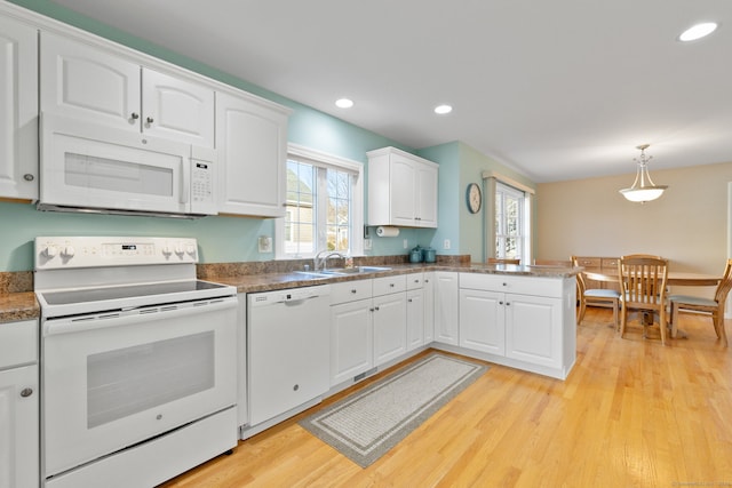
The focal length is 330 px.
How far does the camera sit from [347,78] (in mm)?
2449

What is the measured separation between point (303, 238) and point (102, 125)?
1624mm

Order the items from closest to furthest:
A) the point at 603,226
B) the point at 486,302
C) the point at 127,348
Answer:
the point at 127,348, the point at 486,302, the point at 603,226

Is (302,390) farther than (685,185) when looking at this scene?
No

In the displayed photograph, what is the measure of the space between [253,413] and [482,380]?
1816mm

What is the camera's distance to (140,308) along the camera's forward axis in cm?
143

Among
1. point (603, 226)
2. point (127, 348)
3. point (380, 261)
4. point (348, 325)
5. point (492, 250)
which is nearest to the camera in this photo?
point (127, 348)

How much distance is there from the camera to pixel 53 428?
1242 millimetres

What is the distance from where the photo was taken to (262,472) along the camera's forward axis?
1.62 m

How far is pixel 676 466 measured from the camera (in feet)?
5.42

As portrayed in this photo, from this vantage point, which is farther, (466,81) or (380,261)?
(380,261)

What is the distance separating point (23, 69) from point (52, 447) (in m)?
1.55

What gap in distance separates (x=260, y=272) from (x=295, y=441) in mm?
1192

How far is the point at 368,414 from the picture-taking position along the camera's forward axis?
7.04ft

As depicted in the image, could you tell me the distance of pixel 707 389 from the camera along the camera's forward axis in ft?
8.20

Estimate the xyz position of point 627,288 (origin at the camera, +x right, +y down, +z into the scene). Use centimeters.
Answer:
(316, 54, 398)

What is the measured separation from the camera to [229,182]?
207 centimetres

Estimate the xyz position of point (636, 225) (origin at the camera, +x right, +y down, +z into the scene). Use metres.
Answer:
(4.63, -0.31, 5.62)

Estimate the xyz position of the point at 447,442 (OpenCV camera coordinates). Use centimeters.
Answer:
(46, 113, 186)

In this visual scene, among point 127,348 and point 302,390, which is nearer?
point 127,348

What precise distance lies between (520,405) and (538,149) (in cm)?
330

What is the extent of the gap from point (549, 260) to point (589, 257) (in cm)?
69

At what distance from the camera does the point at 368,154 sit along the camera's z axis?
3486 millimetres
